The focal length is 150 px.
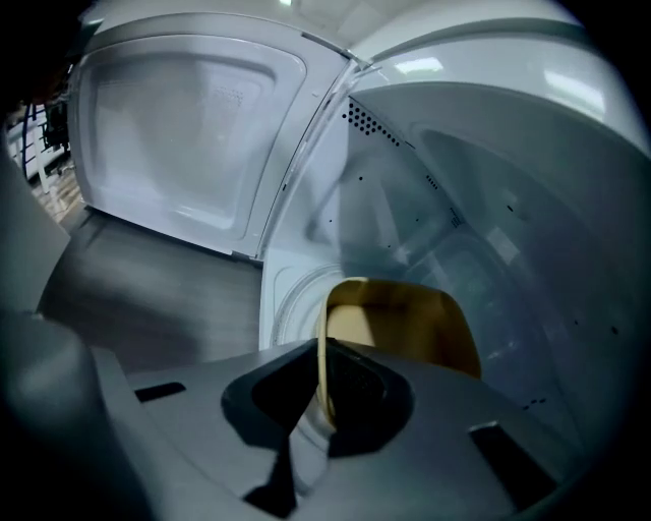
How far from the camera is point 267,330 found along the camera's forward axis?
0.123m

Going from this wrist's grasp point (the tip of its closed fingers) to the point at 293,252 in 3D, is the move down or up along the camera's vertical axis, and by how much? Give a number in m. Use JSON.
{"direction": "up", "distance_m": 0.066}

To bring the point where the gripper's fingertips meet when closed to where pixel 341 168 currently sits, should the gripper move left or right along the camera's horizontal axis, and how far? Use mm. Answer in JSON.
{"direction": "right", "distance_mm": 23}

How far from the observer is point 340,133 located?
0.329ft

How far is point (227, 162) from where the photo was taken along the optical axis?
0.115m

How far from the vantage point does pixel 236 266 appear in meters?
0.192

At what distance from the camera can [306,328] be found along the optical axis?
0.484 feet

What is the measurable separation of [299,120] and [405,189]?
0.135m

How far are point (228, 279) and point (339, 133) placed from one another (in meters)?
0.195

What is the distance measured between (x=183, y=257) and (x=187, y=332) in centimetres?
9.5

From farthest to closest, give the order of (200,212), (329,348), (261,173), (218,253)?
(218,253) > (200,212) > (261,173) > (329,348)

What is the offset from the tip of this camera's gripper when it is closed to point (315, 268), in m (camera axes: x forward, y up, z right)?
(0.094, 0.046, -0.004)

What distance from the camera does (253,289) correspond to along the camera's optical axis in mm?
186

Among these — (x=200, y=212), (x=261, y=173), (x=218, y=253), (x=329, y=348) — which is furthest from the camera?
(x=218, y=253)

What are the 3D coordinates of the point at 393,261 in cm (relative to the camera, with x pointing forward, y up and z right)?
(26.5, 0.3, 12.6)

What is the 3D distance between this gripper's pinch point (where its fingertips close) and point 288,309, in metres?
0.050

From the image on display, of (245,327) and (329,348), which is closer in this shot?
(329,348)

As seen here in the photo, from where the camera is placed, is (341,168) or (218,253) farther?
(218,253)

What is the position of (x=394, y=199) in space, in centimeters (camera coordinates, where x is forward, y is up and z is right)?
(17.4, 7.8, 8.8)

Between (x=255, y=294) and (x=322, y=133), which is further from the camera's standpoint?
(x=255, y=294)

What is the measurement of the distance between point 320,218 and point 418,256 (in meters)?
0.203

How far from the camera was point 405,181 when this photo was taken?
0.491 ft

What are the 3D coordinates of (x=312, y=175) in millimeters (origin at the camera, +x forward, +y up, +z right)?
(128, 79, -10)

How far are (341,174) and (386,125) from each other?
58 millimetres

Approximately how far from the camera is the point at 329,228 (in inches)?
7.47

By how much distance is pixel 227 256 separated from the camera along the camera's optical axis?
0.630 ft

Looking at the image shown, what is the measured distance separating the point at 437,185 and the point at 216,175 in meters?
0.245
